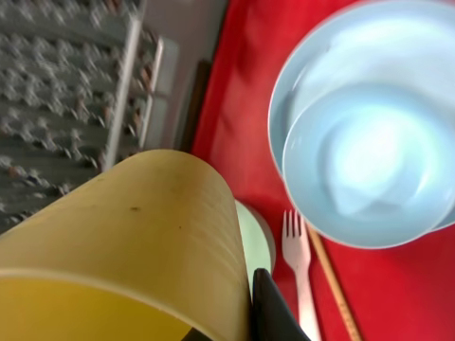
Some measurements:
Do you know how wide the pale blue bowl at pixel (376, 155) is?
126 millimeters
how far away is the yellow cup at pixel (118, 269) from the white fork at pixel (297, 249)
242 millimeters
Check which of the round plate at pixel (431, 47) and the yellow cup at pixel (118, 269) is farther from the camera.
the round plate
